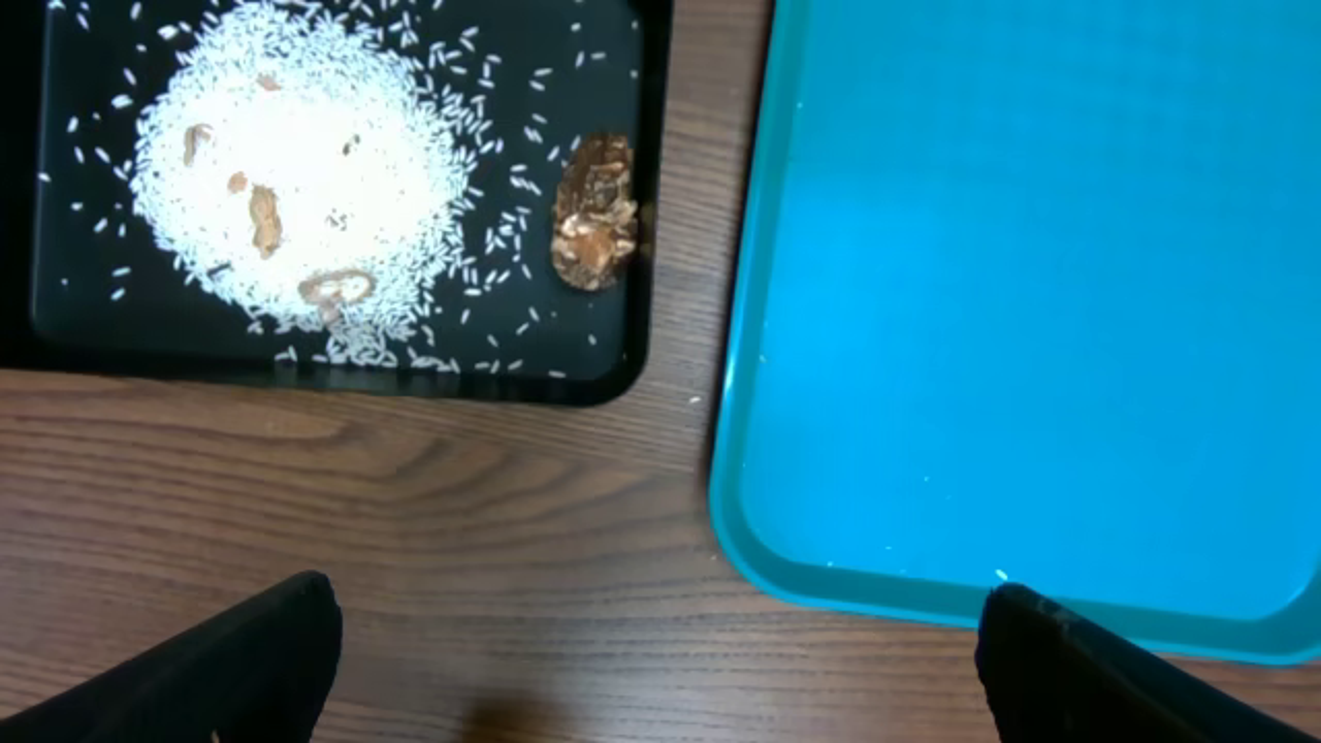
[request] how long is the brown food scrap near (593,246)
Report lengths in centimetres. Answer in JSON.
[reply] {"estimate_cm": 6}
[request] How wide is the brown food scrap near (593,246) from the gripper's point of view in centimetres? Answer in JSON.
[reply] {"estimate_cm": 3}
